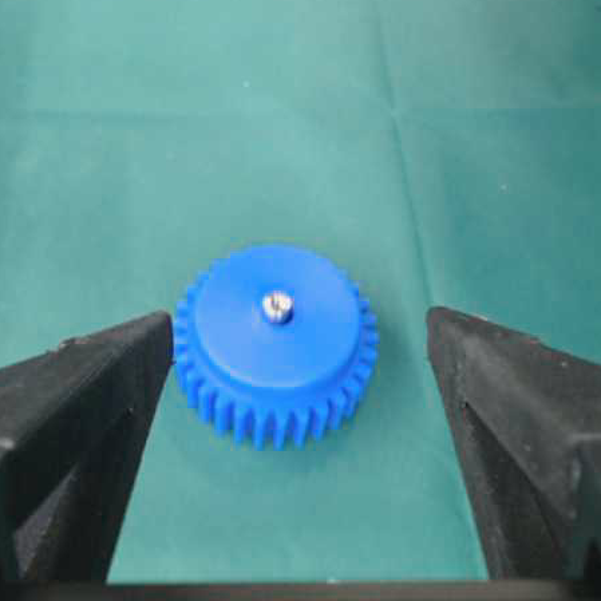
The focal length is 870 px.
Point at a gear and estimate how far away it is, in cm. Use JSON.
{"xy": [276, 333], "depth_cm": 37.7}
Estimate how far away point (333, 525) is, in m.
0.370
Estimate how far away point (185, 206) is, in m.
0.455
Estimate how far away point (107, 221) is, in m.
0.445
